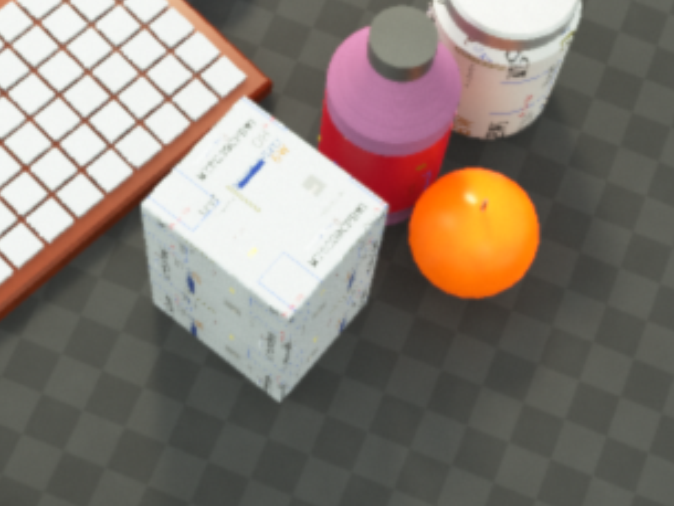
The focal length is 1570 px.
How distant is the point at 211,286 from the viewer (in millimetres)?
673

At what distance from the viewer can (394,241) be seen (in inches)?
30.70

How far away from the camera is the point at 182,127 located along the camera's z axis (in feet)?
2.550

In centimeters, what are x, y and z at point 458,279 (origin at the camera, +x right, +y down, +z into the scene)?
(5.7, 1.2, 73.4)

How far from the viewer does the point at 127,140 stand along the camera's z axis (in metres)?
0.772

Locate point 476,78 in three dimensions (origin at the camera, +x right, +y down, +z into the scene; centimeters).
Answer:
(6.6, -8.2, 74.5)

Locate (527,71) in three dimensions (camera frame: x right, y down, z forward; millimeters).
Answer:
(89, -84, 737)

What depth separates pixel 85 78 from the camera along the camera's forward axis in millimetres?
784

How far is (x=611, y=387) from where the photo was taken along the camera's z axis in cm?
75.8

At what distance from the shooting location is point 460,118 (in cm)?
78.4

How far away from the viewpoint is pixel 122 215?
2.529 feet

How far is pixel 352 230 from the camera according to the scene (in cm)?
65.2
